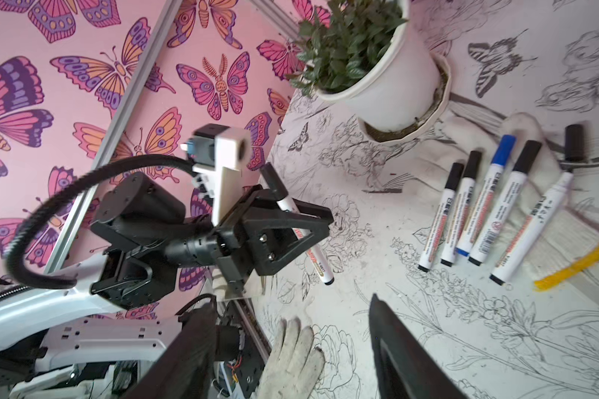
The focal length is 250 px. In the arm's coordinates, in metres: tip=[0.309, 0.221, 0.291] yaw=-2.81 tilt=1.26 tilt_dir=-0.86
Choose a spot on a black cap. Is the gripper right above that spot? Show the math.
Black cap: pixel (575, 142)
Spot straight below the gripper: (509, 353)
Gap right in the picture ≈ 0.127 m
Gap up in the picture ≈ 0.161 m
Picture right, in the arm's axes = (cos(yaw), sin(yaw)) = (cos(-2.81), sin(-2.81)) = (-0.946, -0.326)
Picture up, in the arm's axes = (-sin(yaw), cos(yaw)) = (0.326, -0.946)
Move = gap right * picture right + gap up * picture up = 0.127 * (-0.946, -0.326) + 0.161 * (0.326, -0.946) = (-0.068, -0.194) m
New position = tip + move = (0.309, 0.221) + (-0.068, -0.194) = (0.241, 0.027) m
Distance to move = sqrt((-0.068)^2 + (-0.194)^2) = 0.206 m
Lined up (within 0.02 m)? 0.206 >= 0.02, so no
